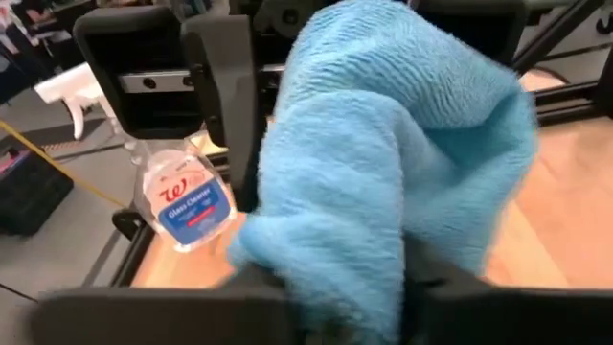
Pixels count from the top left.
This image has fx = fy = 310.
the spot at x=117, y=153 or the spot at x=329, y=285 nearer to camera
The spot at x=329, y=285
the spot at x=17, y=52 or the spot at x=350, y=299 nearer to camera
The spot at x=350, y=299
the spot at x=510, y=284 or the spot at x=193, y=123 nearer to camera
The spot at x=193, y=123
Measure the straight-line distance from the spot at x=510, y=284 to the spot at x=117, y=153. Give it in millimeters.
~3082 millimeters
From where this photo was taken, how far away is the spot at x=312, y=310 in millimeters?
~65 millimeters
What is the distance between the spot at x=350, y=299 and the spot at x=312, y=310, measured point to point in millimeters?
~8 millimeters
